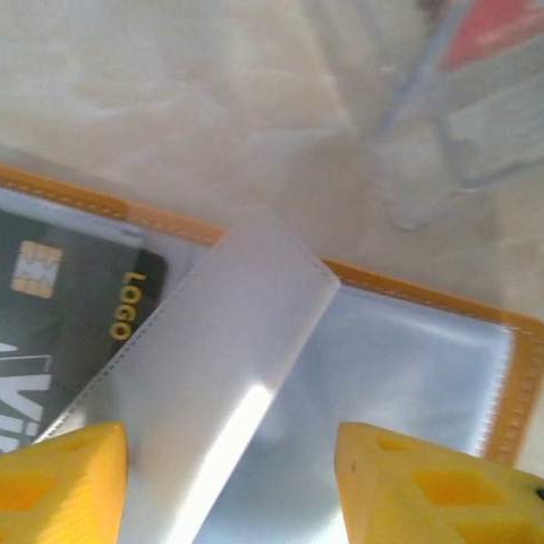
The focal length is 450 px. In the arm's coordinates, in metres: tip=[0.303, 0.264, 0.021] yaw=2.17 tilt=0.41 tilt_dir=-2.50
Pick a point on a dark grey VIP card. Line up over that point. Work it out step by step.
Dark grey VIP card: at (5, 329)
Going straight down, the gripper lands at: (233, 445)
Error right in the picture ~ -0.052 m
Error up in the picture ~ 0.023 m
Picture right, in the arm's axes = (cos(yaw), sin(yaw)) = (cos(2.17), sin(2.17)) = (-0.564, 0.826)
Picture up, in the arm's axes = (-sin(yaw), cos(yaw)) = (-0.826, -0.564)
Move = error right * picture right + error up * picture up = -0.052 * (-0.564, 0.826) + 0.023 * (-0.826, -0.564) = (0.010, -0.056) m
Goal = tip + move = (0.303, 0.264) + (0.010, -0.056) = (0.313, 0.208) m
Distance to move = sqrt(0.010**2 + (-0.056)**2) = 0.057 m
Lined up to begin with (within 0.02 m)? 0.057 >= 0.02, so no
